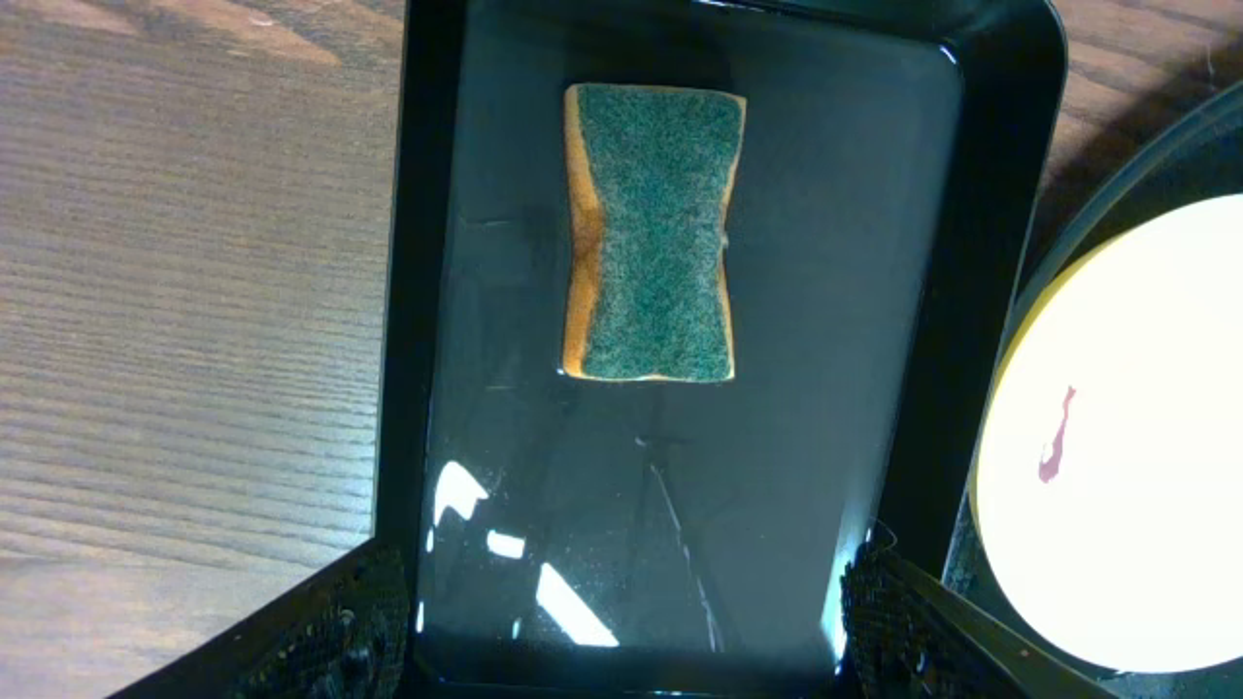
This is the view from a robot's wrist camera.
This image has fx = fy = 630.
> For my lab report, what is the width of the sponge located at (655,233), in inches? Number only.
1.9
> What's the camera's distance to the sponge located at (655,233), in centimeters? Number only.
18.7
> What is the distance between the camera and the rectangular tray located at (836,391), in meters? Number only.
0.236
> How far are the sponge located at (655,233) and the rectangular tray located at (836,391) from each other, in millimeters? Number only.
99
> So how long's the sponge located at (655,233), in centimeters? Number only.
8.8
